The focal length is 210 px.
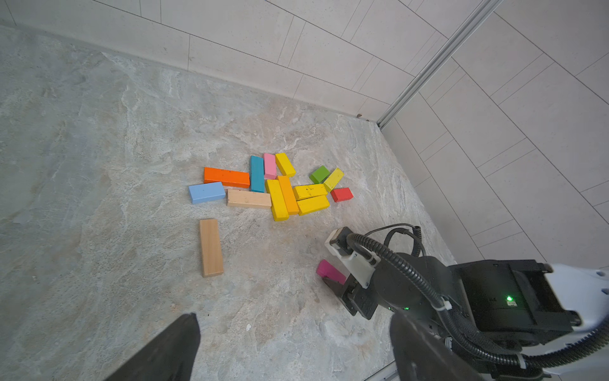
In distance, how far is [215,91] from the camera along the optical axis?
0.53 metres

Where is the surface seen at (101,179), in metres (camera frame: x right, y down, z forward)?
(-0.295, -0.029, 0.324)

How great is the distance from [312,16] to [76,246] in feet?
2.11

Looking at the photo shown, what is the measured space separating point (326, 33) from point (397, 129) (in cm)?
48.9

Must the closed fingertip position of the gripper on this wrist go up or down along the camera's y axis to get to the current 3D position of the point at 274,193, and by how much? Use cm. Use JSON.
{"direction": "up", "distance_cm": 6.2}

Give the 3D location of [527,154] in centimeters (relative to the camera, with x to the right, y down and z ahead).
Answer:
(63.8, -11.8, 58.7)

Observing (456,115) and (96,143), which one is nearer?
(96,143)

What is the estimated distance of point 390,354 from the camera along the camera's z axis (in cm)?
40.6

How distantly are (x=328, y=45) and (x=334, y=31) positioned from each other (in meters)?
0.03

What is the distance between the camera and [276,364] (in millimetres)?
313

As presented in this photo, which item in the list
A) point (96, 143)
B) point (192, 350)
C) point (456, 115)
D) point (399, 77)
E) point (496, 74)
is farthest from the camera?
point (399, 77)

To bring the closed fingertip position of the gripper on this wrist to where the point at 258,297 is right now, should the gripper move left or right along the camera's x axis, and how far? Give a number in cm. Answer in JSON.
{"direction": "left", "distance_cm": 6.0}

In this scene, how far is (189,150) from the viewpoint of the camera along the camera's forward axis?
0.41m

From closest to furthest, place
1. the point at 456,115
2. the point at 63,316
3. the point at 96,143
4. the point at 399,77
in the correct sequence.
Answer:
the point at 63,316, the point at 96,143, the point at 456,115, the point at 399,77

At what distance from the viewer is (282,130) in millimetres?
575

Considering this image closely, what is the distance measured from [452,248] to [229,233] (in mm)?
765

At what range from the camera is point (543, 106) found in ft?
1.83

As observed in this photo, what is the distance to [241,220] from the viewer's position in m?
0.40

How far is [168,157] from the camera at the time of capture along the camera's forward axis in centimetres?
38.9

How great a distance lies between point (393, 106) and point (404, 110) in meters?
0.05

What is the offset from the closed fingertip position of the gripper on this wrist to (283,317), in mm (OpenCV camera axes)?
(-21, 129, 253)

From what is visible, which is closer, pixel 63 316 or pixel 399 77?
pixel 63 316

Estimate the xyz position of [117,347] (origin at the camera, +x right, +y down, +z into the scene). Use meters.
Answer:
(-0.208, 0.161, 0.248)

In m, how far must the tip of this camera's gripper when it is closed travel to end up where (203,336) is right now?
0.26

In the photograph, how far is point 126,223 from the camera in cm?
31.0

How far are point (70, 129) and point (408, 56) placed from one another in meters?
0.90
